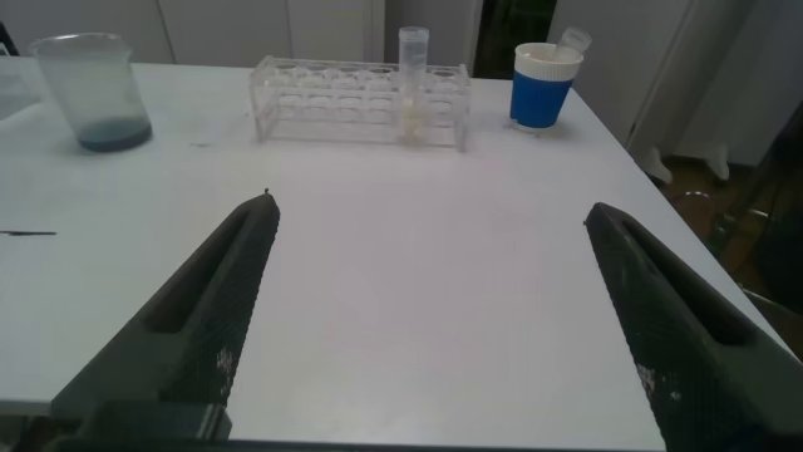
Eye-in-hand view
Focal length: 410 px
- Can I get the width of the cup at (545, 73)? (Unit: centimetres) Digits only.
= 6.2
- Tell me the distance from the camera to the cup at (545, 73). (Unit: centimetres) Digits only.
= 45.8
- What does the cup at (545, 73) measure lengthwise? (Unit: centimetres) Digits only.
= 10.1
